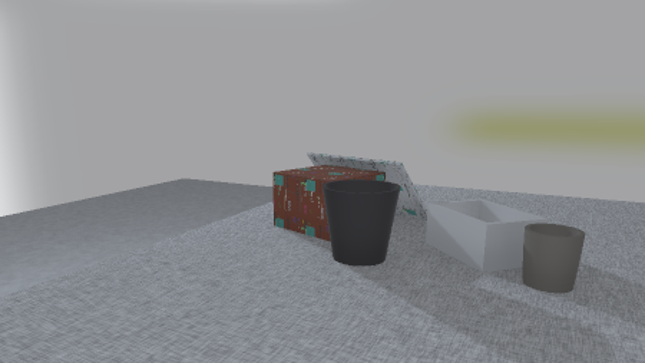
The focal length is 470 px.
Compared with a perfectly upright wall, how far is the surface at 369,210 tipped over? Around 9 deg.
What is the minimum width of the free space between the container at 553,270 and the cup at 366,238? Around 5 inches.
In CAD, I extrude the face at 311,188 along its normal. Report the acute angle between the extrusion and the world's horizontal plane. Around 0 deg.
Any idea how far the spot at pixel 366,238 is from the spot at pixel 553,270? Around 7 inches.
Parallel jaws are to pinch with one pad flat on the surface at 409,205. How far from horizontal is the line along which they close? Around 42 deg.
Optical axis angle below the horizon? Around 10 deg.
